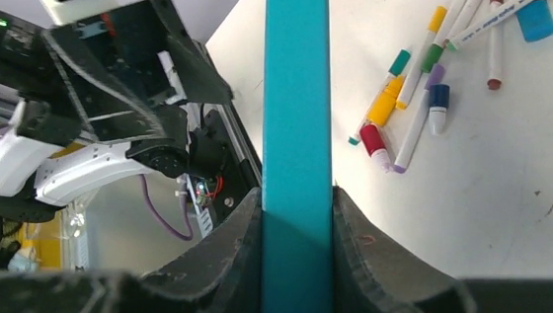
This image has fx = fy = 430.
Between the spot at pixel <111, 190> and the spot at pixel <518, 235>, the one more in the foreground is the spot at pixel <518, 235>.
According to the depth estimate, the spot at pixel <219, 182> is 25.6 inches from the camera.
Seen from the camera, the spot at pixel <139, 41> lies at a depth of 15.4 inches.
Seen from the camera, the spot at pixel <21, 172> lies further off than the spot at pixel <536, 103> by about 8.7 inches.
